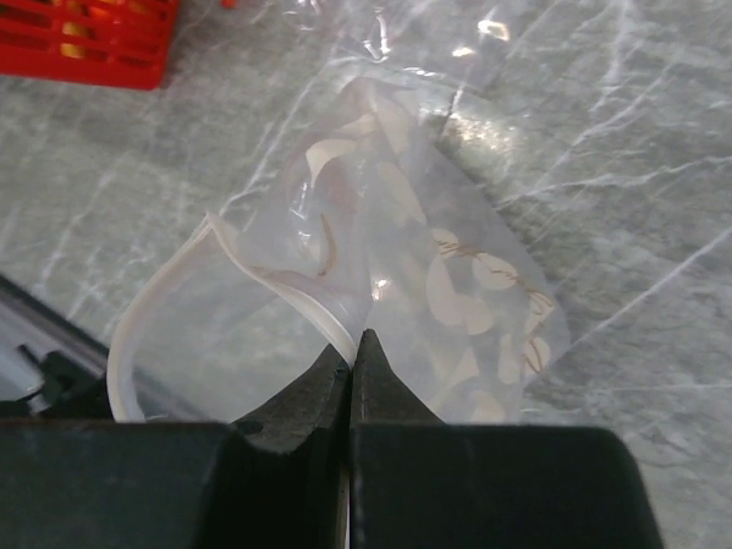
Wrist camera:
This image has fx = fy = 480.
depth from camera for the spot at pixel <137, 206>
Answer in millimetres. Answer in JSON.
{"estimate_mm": 487}
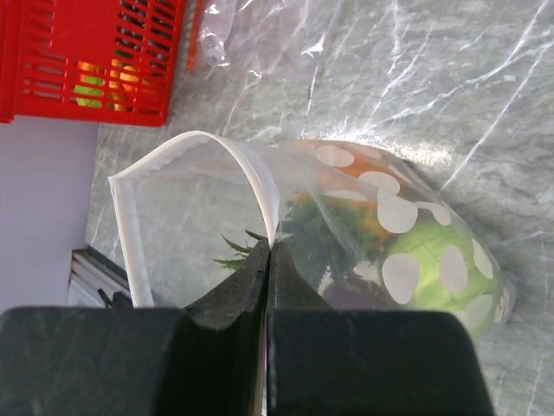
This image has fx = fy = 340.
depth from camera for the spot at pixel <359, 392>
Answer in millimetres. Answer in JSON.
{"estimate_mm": 29}
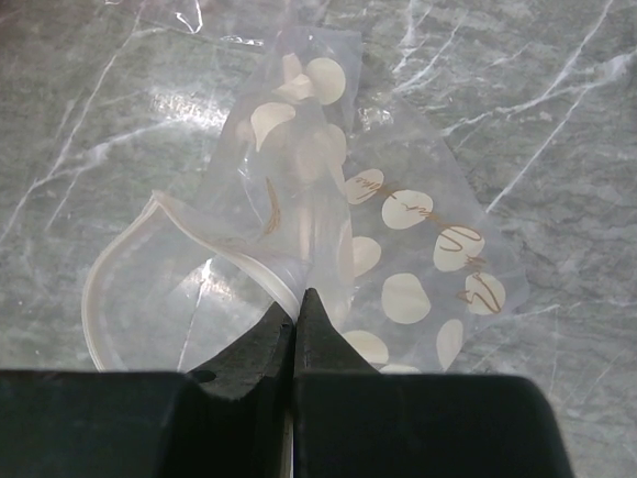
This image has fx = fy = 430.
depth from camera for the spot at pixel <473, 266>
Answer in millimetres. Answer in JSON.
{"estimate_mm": 315}
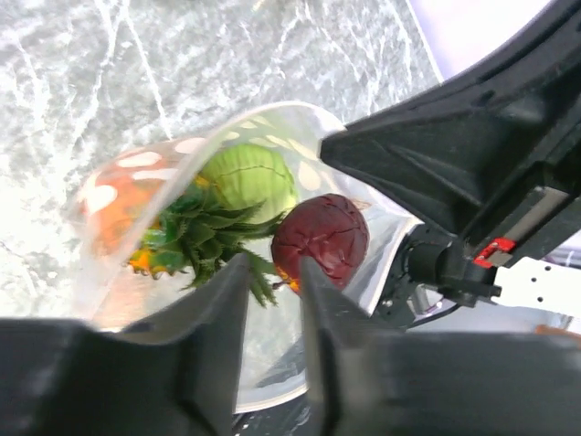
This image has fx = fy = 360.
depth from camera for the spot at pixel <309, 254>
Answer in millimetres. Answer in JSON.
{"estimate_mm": 213}
